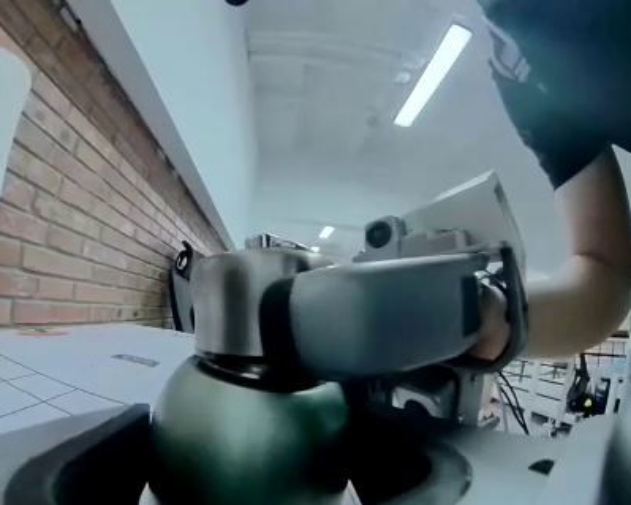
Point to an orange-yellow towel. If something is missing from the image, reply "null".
null
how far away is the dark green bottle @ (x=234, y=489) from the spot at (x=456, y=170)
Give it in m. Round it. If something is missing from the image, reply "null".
Around 4.6 metres, point to point.
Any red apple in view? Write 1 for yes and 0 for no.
0
